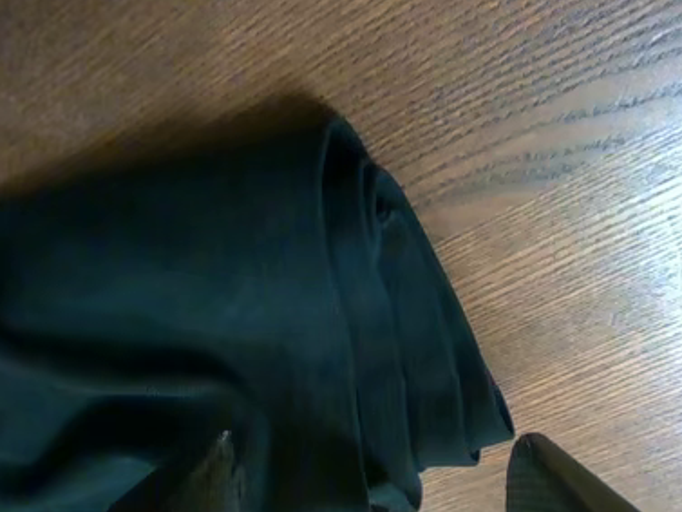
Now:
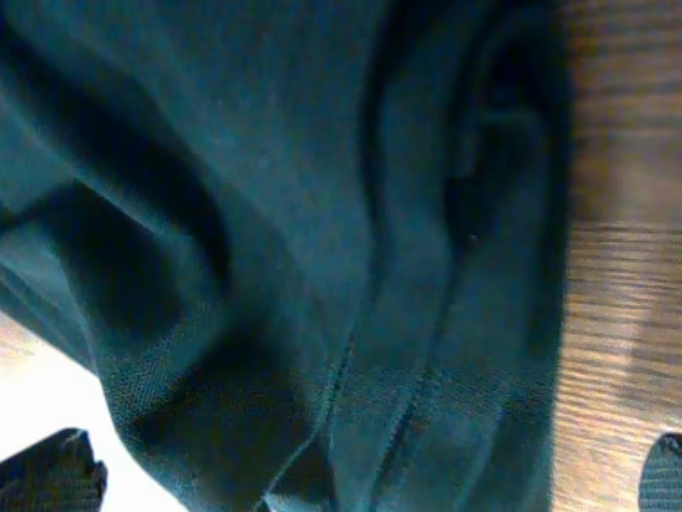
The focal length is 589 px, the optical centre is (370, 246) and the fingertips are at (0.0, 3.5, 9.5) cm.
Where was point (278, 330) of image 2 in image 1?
[304, 403]
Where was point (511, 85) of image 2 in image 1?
[383, 207]
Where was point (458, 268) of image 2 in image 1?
[394, 302]
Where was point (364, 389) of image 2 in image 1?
[377, 397]
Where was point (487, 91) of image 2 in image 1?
[377, 215]
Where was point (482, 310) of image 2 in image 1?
[414, 314]
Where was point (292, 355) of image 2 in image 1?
[321, 411]
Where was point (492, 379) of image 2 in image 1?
[440, 344]
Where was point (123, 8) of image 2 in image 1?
[121, 272]
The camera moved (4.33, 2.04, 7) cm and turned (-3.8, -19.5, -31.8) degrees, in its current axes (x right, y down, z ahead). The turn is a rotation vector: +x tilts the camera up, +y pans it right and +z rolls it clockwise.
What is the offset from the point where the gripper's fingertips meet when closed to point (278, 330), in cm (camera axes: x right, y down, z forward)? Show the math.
In image 1: (304, 403)
Lens distortion: small
Corrected for the turn = (304, 403) rotated by (3.8, 19.5, 31.8) degrees = (434, 360)
Parallax in x = 434 - 278 = 156 px
Pixels from centre = 434 - 370 = 64 px
Depth = (focal length × move right - pixels from centre × move ahead) / parallax = (589 × 4.33 - 64 × 7) / 156 = (2550.37 - 448) / 156 = 2102.37 / 156 = 13.5 cm
Right of the camera = (x - centre x) × depth / focal length = (278 - 370) × 13.5 / 589 = -2.1 cm
Down from the camera = (y - centre y) × depth / focal length = (330 - 246) × 13.5 / 589 = 1.9 cm
From the fingertips = (right, down, depth) - fingertips = (-2.1, 1.9, 13.5) - (0.0, 3.5, 9.5) = (-2.1, -1.6, 4.0) cm
Would the fingertips close on that exact spot? no
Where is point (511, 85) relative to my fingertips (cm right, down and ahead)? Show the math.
In image 1: (383, 207)
Lens distortion: small
Corrected for the turn = (383, 207) rotated by (3.8, 19.5, 31.8) degrees = (615, 236)
Parallax in y = 236 - 85 = 151 px
Pixels from centre = 236 - 246 = -10 px
Depth = (focal length × move down - pixels from centre × move ahead) / parallax = (589 × 2.04 - (-10) × 7) / 151 = (1201.56 - (-70)) / 151 = 1271.56 / 151 = 8.4 cm
Right of the camera = (x - centre x) × depth / focal length = (511 - 370) × 8.4 / 589 = 2.0 cm
Down from the camera = (y - centre y) × depth / focal length = (85 - 246) × 8.4 / 589 = -2.3 cm
From the fingertips = (right, down, depth) - fingertips = (2.0, -2.3, 8.4) - (0.0, 3.5, 9.5) = (2.0, -5.8, -1.1) cm
Would the fingertips close on that exact spot? no
